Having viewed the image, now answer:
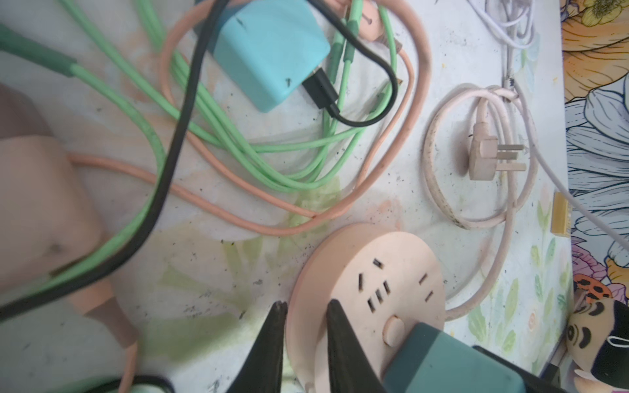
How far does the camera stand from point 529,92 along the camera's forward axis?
29.0 cm

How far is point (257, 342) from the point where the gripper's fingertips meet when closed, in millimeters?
28

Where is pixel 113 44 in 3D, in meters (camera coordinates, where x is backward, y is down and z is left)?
(-0.083, -0.051, 0.073)

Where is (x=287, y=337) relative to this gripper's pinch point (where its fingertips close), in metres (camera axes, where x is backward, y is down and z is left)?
(-0.022, 0.022, 0.009)

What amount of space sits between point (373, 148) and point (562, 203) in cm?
39.2

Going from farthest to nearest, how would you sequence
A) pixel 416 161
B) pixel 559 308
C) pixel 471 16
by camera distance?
pixel 559 308 → pixel 471 16 → pixel 416 161

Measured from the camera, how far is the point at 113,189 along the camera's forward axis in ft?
0.274

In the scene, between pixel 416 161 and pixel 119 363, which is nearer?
pixel 119 363

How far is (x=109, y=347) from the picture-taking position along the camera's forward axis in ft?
0.275

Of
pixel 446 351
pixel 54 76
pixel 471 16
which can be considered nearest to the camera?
pixel 54 76

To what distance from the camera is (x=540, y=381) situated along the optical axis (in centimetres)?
9.5

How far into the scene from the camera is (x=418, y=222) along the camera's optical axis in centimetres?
17.5

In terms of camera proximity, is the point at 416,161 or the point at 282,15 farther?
the point at 416,161

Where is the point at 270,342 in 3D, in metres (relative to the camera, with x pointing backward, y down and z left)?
(-0.071, 0.046, 0.011)

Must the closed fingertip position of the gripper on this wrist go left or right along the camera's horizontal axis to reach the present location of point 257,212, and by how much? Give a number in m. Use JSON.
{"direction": "left", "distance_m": 0.024}

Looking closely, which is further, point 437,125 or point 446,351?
point 437,125

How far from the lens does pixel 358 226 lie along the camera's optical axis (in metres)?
0.130

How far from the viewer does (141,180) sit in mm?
88

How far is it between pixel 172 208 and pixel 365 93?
12.8 centimetres

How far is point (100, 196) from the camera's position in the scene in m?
0.082

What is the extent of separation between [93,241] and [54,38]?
0.222ft

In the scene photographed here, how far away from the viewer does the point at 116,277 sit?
8.5 cm

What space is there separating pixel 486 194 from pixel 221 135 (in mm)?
266

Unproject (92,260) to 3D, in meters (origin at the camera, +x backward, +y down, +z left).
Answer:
(-0.066, 0.020, 0.064)

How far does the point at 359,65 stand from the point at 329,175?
0.074m

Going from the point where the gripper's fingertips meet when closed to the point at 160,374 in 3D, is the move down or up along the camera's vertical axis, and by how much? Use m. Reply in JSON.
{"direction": "down", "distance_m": 0.021}

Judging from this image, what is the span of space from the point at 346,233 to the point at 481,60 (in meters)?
0.235
